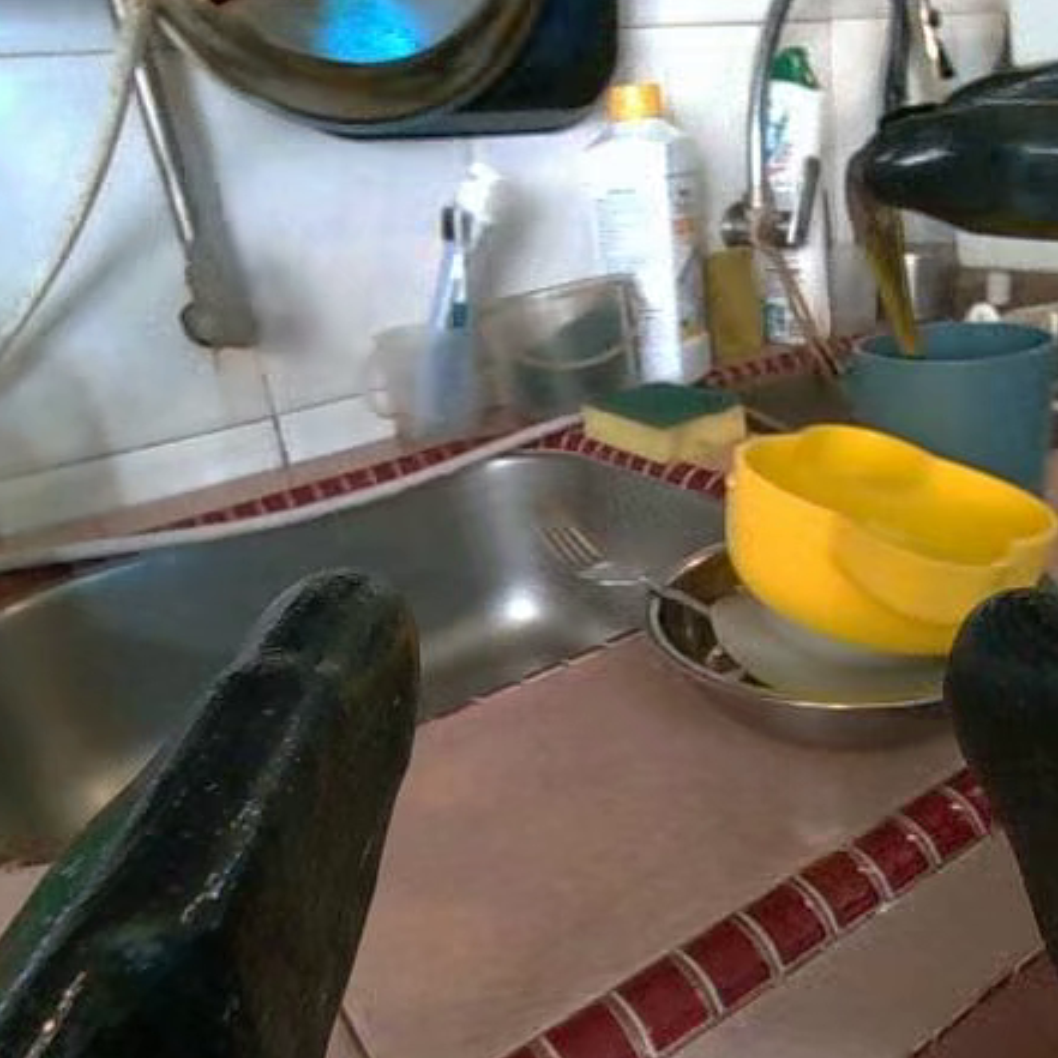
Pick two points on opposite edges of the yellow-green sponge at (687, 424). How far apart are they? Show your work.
Actual size ≈ 11.6 cm
Edges: (581, 410), (747, 433)
Size in the image = √((747 − 581)² + (433 − 410)²) = 168 px
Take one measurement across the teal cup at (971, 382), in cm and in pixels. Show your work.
Actual size ≈ 8.1 cm
Edges: (866, 340), (1052, 416)
Size in the image = √((1052 − 866)² + (416 − 340)²) = 201 px
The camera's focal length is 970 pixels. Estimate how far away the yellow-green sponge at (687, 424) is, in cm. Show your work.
Distance from the camera = focal length × actual size ÷ size in the image = 970 × 11.6 ÷ 168 = 67.0 cm
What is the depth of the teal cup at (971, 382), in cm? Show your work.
Distance from the camera = focal length × actual size ÷ size in the image = 970 × 8.1 ÷ 201 = 39.1 cm
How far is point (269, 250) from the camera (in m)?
0.668
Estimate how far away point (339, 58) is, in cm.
60.1
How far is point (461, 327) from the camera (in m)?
0.697
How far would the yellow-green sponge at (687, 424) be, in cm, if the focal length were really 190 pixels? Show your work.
Distance from the camera = focal length × actual size ÷ size in the image = 190 × 11.6 ÷ 168 = 13.1 cm
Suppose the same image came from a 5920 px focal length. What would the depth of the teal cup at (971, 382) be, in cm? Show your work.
Distance from the camera = focal length × actual size ÷ size in the image = 5920 × 8.1 ÷ 201 = 238.6 cm
